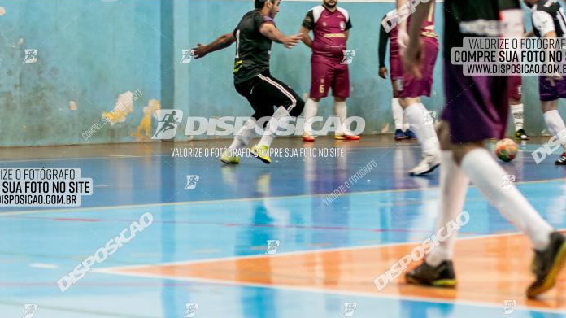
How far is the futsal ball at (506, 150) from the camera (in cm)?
1413.3
